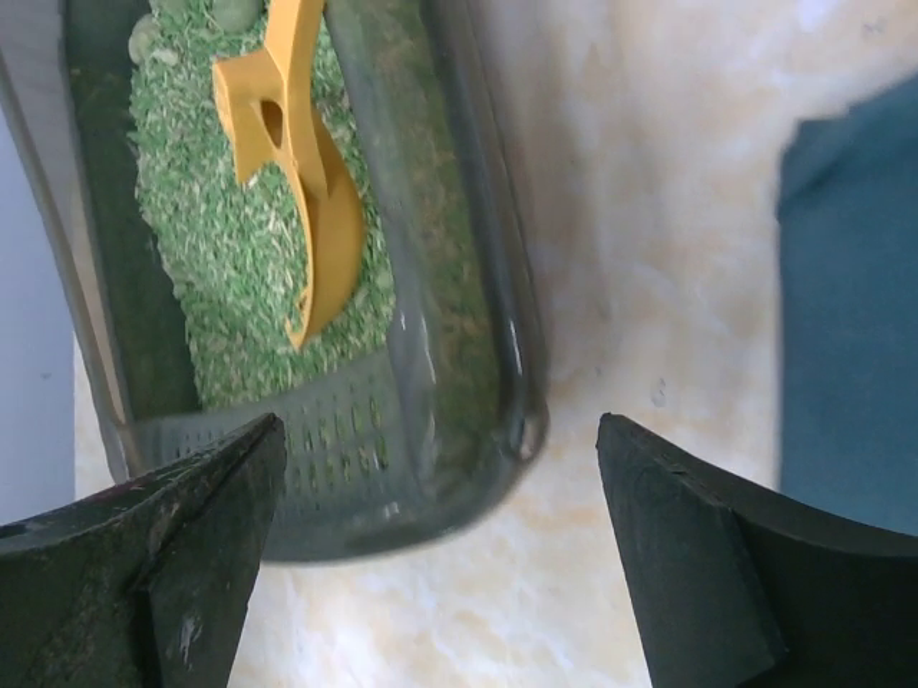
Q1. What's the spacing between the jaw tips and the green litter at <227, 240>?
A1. approx. 20.7 cm

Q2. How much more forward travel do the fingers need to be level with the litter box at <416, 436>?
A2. approx. 1.4 cm

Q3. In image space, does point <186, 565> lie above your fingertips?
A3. nope

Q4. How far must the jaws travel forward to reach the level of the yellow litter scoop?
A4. approx. 10.6 cm

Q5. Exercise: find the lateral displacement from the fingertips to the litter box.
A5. 1.0 cm to the left

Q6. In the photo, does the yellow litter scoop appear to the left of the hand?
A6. yep

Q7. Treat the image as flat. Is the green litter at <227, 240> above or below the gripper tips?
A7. above

